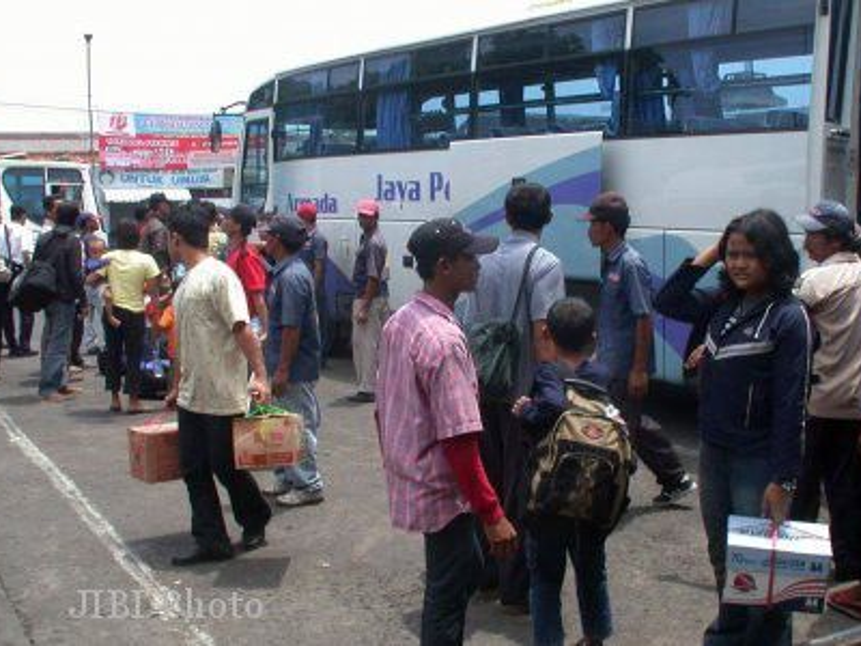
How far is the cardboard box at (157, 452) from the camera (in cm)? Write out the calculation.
Edges: (154, 422), (154, 483)
True span: about 32.0 cm
Apparent span = 483 - 422 = 61 px
Focal length: about 1130 px
Depth = focal length * true span / apparent span = 1130 * 32.0 / 61 = 592.8 cm
